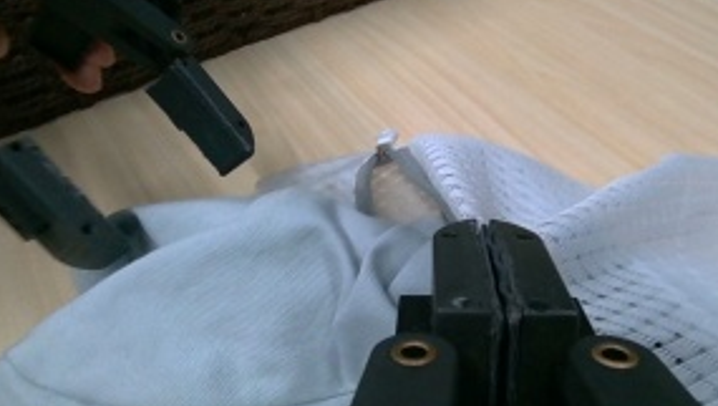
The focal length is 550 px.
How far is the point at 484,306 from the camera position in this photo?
0.076 meters

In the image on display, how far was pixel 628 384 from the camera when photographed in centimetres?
5.9

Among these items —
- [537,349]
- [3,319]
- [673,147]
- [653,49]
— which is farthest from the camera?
[653,49]

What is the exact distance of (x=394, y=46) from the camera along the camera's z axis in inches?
14.20

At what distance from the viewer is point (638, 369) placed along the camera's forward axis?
0.061 meters

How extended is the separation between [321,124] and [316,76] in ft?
0.148

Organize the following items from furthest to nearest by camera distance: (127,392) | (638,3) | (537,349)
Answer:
(638,3) → (127,392) → (537,349)

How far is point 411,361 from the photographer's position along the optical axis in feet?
0.223

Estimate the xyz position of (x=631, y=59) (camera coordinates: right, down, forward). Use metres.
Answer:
(0.174, -0.092, 0.334)

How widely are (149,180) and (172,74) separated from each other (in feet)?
0.360

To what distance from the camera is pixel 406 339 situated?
7.3 centimetres

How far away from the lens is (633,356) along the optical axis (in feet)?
0.211

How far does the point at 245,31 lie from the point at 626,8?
262 mm

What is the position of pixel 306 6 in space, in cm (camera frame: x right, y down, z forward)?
(-3.4, -13.0, 37.5)

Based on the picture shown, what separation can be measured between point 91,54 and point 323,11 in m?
0.198

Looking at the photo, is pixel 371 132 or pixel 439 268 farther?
pixel 371 132

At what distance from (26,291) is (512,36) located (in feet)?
1.004

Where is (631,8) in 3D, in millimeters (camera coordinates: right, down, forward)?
(193, -138, 372)

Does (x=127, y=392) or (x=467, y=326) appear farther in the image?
(x=127, y=392)

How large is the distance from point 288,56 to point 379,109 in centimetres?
8.0

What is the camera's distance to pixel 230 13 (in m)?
0.353

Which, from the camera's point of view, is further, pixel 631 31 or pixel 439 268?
pixel 631 31

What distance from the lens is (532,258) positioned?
8.9cm
